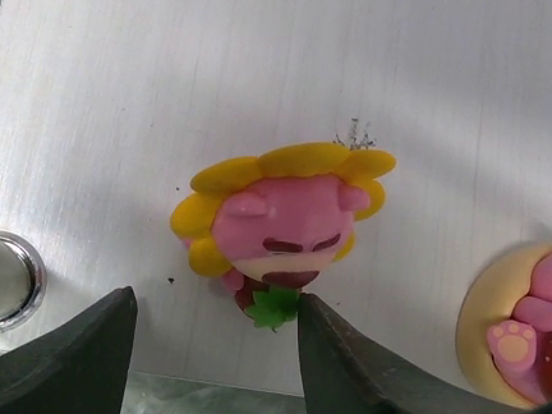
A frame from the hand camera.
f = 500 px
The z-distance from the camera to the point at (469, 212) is 8 in.
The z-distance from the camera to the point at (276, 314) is 6 in.
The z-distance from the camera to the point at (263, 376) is 6 in.
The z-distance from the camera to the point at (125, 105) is 7 in.
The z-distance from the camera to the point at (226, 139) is 7 in.
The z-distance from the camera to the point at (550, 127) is 8 in.
